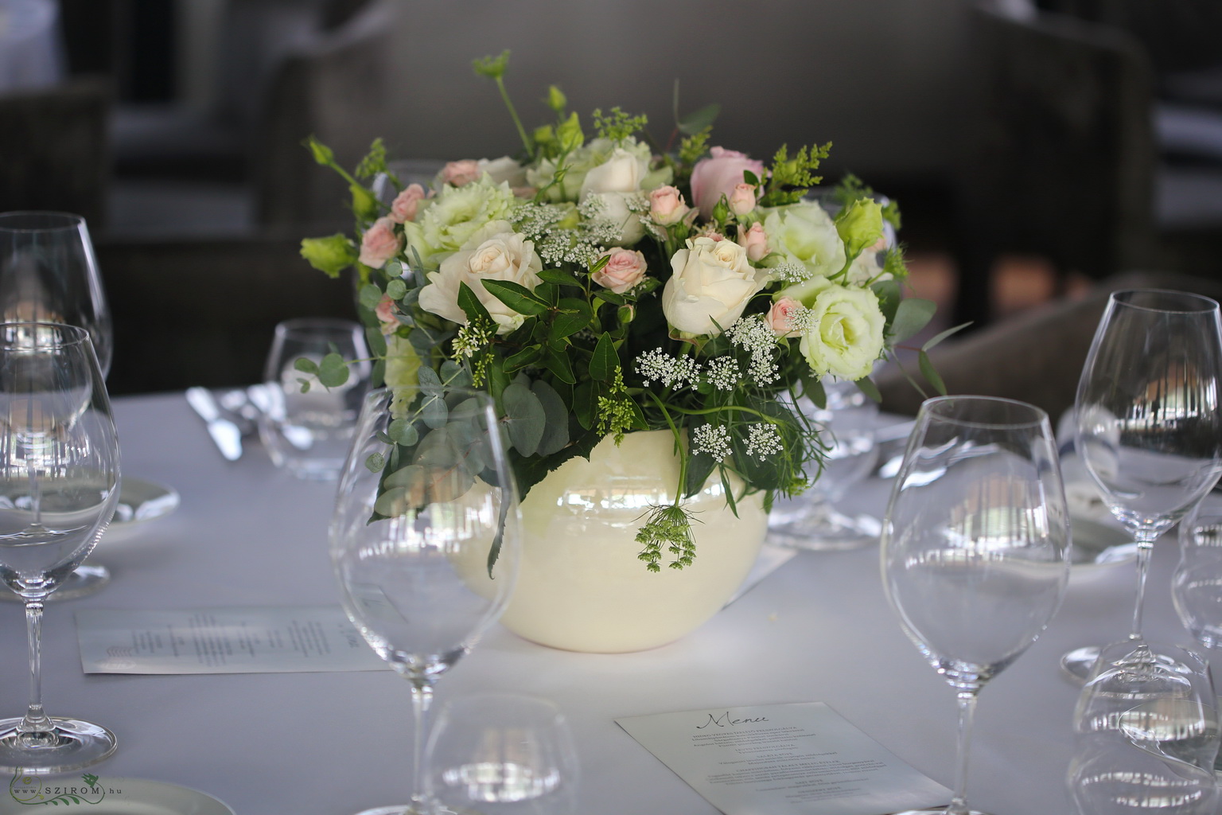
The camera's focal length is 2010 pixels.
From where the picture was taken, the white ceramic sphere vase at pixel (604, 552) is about 118 centimeters away.
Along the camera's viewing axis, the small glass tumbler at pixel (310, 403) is 144 centimeters out.
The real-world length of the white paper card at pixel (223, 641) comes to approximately 19 centimeters.
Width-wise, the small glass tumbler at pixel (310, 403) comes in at 7 centimeters.
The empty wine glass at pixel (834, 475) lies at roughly 145 centimeters from the camera.
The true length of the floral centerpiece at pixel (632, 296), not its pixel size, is 36 centimeters.
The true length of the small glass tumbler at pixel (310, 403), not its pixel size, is 12 centimeters.
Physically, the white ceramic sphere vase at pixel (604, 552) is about 17 centimeters in length.
